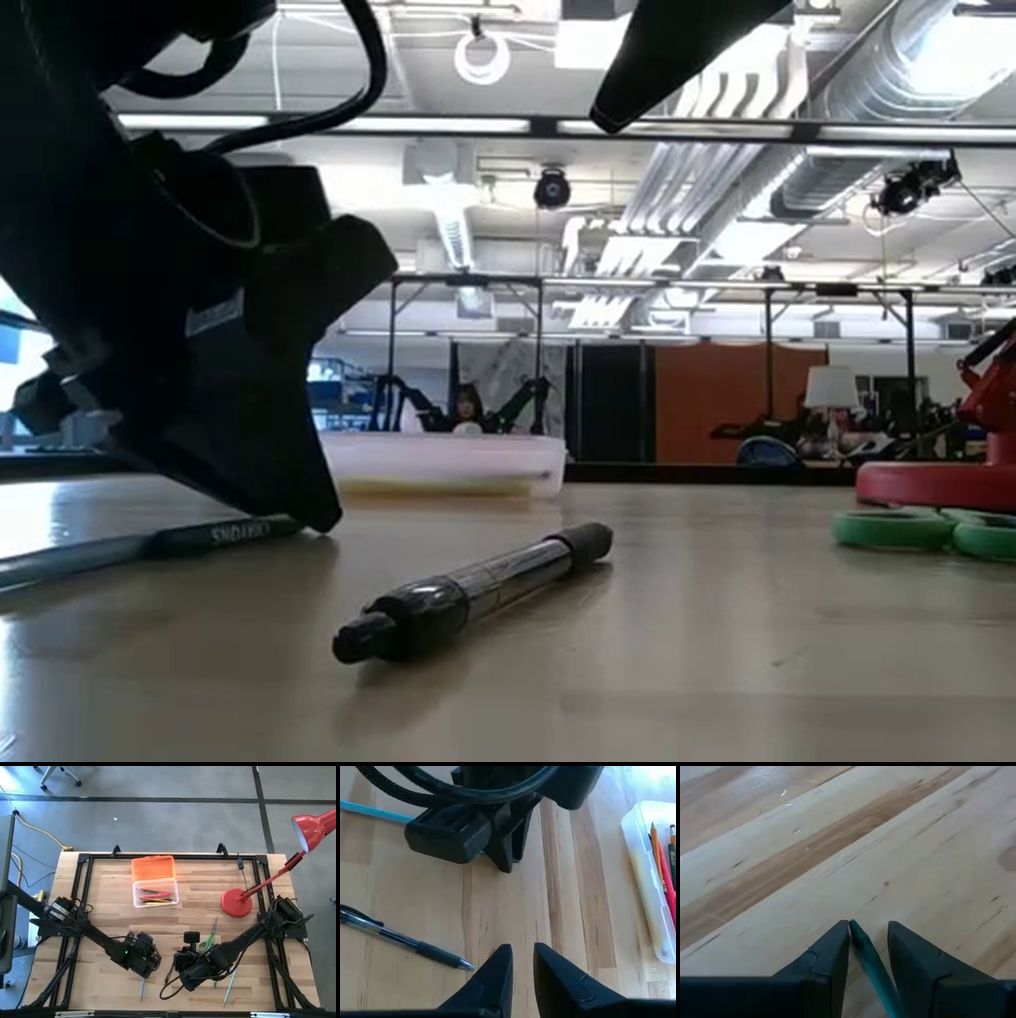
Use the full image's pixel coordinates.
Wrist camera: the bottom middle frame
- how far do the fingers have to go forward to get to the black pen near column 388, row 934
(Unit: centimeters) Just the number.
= 9.8
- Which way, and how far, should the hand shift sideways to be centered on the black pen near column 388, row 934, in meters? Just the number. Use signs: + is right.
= -0.099
